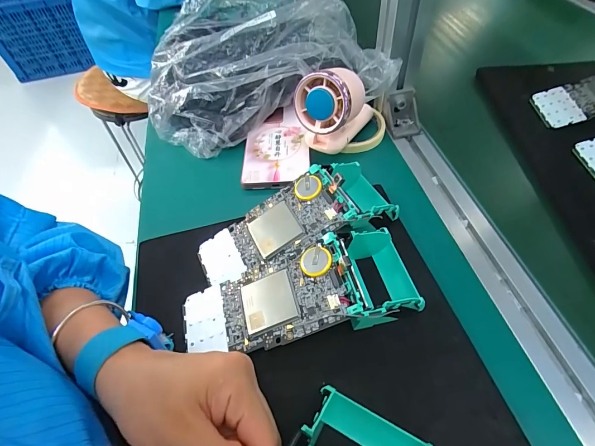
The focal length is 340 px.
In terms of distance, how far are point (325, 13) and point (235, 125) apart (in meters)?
0.20

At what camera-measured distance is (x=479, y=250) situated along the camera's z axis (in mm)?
318

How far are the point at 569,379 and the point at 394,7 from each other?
0.37 m

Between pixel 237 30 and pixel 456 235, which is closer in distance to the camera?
pixel 456 235

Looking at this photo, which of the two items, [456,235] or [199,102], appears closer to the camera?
[456,235]

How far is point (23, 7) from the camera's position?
1.77 metres

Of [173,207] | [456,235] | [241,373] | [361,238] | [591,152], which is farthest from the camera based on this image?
[173,207]

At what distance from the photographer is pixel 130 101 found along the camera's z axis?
994 millimetres

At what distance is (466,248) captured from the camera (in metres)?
0.32

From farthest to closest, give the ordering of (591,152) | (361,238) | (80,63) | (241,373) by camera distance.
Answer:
(80,63) > (591,152) > (361,238) > (241,373)

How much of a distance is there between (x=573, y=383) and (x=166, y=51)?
2.043 feet

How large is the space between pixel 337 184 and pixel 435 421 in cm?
18.2

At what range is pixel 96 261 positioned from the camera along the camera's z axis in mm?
281

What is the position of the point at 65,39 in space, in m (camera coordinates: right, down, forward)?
(-1.312, -1.038, 1.901)

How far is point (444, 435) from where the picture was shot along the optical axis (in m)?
0.21

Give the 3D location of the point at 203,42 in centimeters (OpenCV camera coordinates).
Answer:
(-13.7, -26.3, 49.0)

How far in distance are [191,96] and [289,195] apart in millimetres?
196

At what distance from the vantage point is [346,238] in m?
0.27

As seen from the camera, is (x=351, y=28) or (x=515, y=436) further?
(x=351, y=28)

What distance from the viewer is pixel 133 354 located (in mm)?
207

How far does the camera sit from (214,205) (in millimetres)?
452

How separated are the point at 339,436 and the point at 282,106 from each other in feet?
1.18

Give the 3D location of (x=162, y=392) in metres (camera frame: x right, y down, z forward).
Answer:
(-0.074, 0.094, 0.185)
